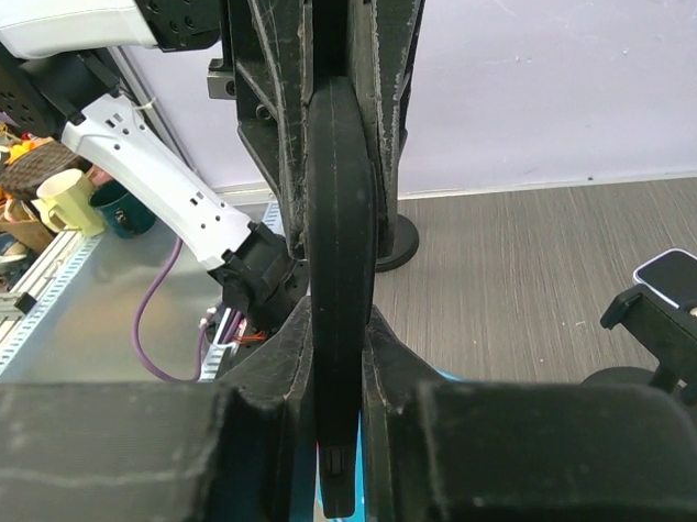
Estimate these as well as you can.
| the spot at column 239, row 286 z-depth | 47.6 centimetres |
| viewer distance to the spot at column 399, row 81 | 11.2 centimetres |
| depth reading for the spot at column 483, row 151 | 69.3 centimetres |
| the spot at column 427, row 156-the spot at column 250, row 43 closer to camera | the spot at column 250, row 43 |
| spatial distance the spot at column 483, row 151 to the spot at column 239, row 286 | 45.2 centimetres |
| the spot at column 517, row 141 camera distance | 67.1 centimetres |
| the spot at column 577, row 120 depth estimate | 63.1 centimetres |
